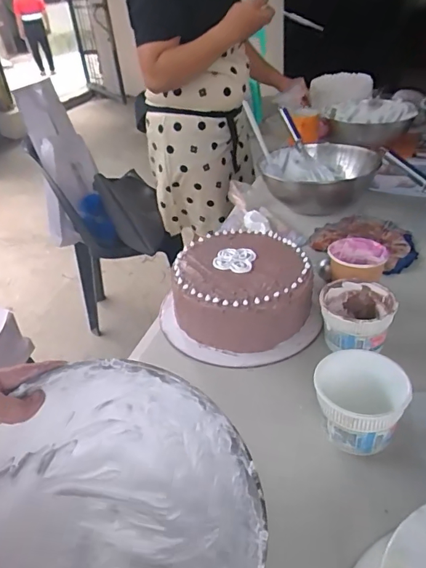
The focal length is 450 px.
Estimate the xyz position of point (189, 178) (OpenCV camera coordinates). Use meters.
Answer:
(-0.070, -0.320, 1.371)

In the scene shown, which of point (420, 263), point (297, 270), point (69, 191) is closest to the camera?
point (297, 270)

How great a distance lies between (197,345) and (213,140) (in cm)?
84.4

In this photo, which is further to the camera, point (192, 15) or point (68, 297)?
point (68, 297)

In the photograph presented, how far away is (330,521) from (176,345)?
11.86 inches

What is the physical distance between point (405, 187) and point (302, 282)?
0.47 metres

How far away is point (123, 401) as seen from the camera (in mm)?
443

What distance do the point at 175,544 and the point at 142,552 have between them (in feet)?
0.10

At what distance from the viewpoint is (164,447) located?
1.481ft

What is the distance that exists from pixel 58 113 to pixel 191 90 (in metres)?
0.59

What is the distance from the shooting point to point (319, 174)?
0.97 m

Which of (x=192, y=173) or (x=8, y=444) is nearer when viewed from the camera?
(x=8, y=444)

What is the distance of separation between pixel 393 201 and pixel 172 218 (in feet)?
2.49

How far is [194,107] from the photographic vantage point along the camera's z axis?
4.191 feet

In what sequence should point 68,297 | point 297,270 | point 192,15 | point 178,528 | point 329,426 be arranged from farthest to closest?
point 68,297, point 192,15, point 297,270, point 329,426, point 178,528

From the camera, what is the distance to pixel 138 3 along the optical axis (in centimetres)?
118.5

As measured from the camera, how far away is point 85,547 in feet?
1.16

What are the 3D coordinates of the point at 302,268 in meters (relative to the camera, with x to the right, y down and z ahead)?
(0.124, -0.021, 0.625)

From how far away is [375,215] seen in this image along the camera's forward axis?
33.85 inches

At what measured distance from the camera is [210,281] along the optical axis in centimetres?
61.6

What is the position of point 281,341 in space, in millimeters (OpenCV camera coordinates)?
(92, 78, 614)

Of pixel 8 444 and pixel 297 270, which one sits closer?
pixel 8 444

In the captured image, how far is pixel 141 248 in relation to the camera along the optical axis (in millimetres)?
1525
